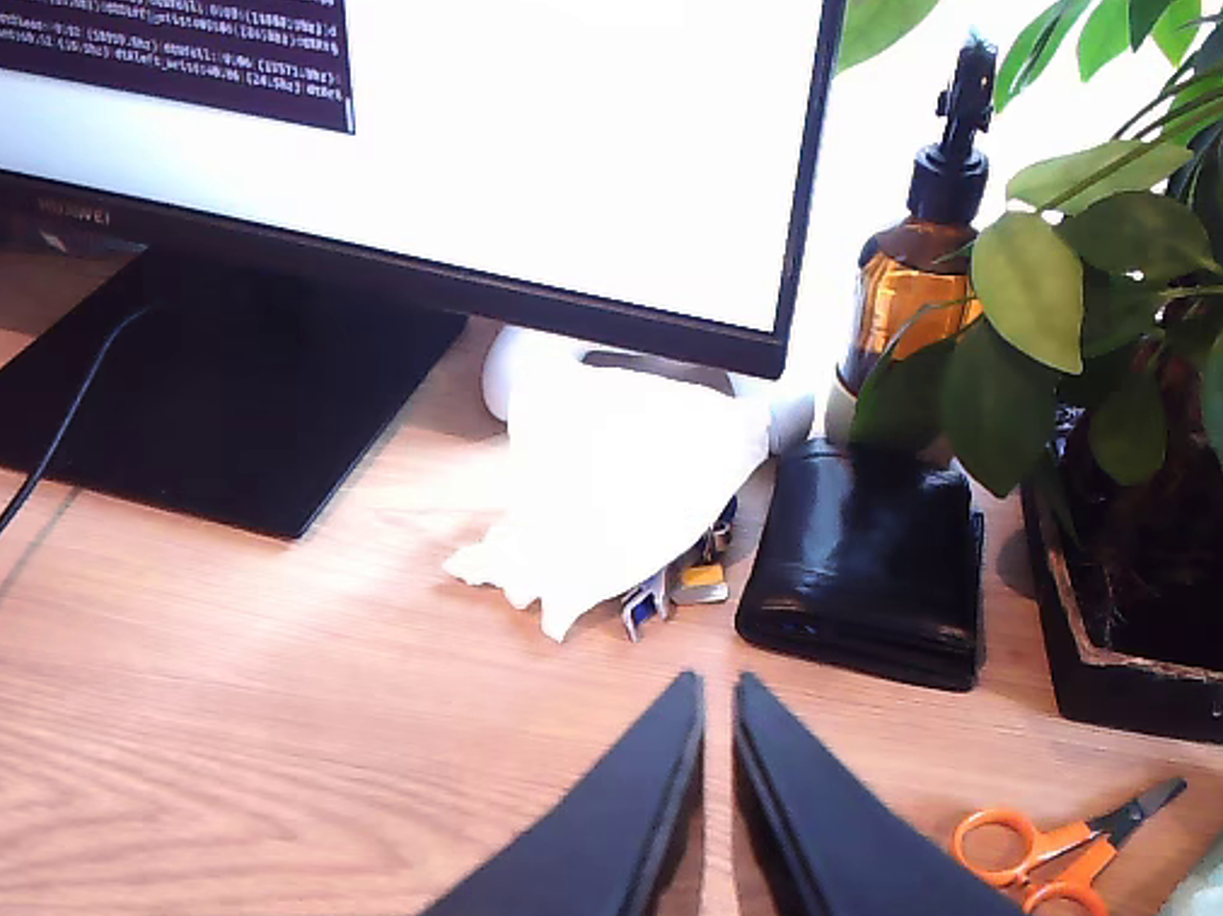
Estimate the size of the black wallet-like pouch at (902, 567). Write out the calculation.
True size ≈ 8.9 cm
Edges: (764, 534), (980, 587)
Apparent size = √((980 - 764)² + (587 - 534)²) = 222 px
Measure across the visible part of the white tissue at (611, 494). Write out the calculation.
True size ≈ 11.5 cm
Edges: (557, 640), (656, 377)
Apparent size = √((656 - 557)² + (640 - 377)²) = 281 px
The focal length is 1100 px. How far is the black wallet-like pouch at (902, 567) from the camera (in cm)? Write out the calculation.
Distance = focal length × true size / apparent size = 1100 × 8.9 / 222 = 44.1 cm
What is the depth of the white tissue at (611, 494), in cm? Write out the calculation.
Distance = focal length × true size / apparent size = 1100 × 11.5 / 281 = 45.0 cm
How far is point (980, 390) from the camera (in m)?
0.363
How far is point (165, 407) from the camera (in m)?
0.513
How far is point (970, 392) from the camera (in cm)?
36.5
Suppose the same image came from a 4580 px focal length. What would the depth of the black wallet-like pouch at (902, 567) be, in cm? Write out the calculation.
Distance = focal length × true size / apparent size = 4580 × 8.9 / 222 = 183.6 cm
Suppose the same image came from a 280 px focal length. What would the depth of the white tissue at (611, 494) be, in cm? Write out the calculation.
Distance = focal length × true size / apparent size = 280 × 11.5 / 281 = 11.5 cm
